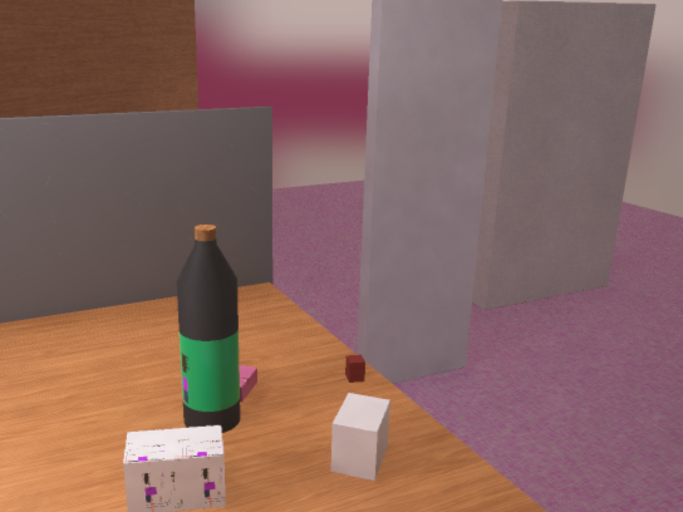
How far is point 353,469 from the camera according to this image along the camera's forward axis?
3.048 ft

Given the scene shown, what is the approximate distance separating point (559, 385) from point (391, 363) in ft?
2.225

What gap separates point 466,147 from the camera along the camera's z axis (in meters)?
2.565

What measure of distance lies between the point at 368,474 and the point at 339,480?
4.0cm

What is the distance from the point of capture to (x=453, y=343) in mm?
2827

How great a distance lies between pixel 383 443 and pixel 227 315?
0.284 meters

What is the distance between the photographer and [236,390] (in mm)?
1021

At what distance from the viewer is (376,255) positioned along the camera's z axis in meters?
2.512

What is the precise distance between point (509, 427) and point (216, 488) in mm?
1819

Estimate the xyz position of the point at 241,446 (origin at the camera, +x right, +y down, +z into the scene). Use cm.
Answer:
(-14.6, 27.8, 98.8)

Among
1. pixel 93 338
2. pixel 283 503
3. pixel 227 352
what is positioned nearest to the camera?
pixel 283 503

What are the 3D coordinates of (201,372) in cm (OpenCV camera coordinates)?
(-20.3, 16.9, 97.8)

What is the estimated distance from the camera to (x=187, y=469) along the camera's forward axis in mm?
830

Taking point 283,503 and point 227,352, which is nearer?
point 283,503

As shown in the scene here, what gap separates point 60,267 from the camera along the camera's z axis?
54.86 inches

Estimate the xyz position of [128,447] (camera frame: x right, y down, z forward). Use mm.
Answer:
(-267, 241, 839)

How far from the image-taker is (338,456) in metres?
0.929

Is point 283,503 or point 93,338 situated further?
point 93,338

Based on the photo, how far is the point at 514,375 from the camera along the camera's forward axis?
9.341ft

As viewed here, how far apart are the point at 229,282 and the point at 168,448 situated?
0.794ft

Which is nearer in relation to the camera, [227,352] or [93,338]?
[227,352]

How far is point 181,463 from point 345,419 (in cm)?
22.8

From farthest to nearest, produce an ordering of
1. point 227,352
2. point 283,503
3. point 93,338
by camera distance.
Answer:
point 93,338 → point 227,352 → point 283,503
